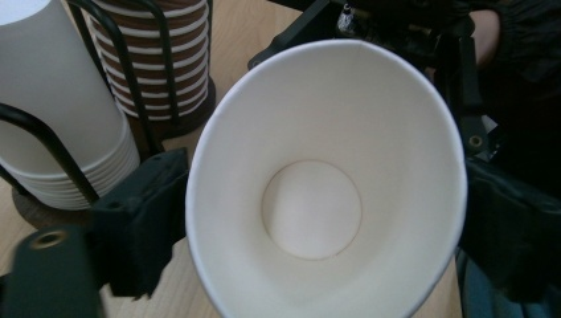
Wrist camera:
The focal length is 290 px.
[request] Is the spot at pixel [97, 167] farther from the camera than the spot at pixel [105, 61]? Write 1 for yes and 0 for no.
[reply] 0
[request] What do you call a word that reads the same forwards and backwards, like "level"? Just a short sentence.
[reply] A word like that is called a palindrome.
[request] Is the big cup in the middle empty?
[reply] Yes, it's empty.
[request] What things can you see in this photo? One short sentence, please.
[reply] I can see a white paper cup between dark gripper jaws, stacks of other cups in black wire holders, and a light wooden surface.
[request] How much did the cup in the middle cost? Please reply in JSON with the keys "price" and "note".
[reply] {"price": null, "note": "The photo doesn't show what the cup cost, so I can't tell."}
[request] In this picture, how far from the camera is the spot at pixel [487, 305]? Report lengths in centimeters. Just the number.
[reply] 21.9
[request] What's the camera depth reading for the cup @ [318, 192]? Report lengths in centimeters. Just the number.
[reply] 12.1
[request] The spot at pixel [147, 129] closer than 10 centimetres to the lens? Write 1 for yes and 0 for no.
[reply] 0
